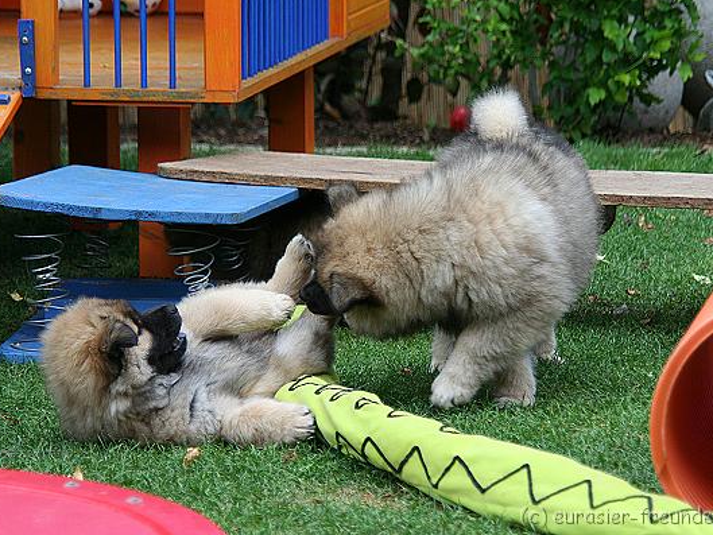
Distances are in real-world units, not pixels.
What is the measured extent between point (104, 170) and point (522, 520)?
3445 mm

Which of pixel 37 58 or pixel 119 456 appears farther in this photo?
pixel 37 58

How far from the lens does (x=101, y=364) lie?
405cm

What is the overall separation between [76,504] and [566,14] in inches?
268

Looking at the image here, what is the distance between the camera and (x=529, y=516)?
3.37 m

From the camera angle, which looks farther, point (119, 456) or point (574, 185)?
point (574, 185)

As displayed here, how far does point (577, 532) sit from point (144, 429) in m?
1.60

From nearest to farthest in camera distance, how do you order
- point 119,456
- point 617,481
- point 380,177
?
1. point 617,481
2. point 119,456
3. point 380,177

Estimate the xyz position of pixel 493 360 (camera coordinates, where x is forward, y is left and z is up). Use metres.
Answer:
(4.49, -0.48, -0.32)

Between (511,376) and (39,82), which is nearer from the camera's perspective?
(511,376)

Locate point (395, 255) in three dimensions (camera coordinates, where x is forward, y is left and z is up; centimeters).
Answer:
(428, -13, 4)

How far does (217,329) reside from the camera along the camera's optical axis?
4.43 meters

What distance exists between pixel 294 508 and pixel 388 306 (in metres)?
0.88

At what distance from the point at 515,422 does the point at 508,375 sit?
256mm

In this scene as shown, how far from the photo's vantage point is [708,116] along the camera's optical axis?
10.8 meters

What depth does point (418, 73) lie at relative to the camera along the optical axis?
39.5 feet

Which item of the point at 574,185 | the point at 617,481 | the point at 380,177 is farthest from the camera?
the point at 380,177

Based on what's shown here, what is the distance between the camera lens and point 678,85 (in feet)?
35.3

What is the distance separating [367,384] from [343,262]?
2.79ft

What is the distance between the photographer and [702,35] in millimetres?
9773

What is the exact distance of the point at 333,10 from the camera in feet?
28.0

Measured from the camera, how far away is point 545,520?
3321 mm

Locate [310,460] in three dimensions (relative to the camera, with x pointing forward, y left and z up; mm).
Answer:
(4077, 145, -608)
